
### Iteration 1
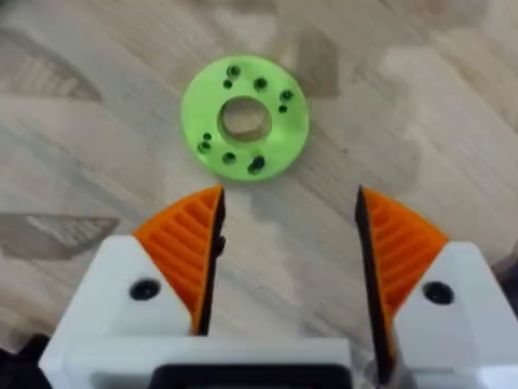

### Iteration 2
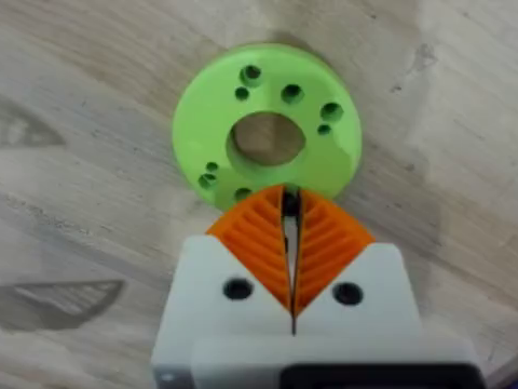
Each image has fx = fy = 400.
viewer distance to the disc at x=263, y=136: 0.202 m
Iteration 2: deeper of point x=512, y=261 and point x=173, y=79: Point x=512, y=261
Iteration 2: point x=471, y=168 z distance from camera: 0.207 m
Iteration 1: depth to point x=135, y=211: 0.328 m
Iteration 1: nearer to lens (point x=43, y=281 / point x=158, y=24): Point x=158, y=24
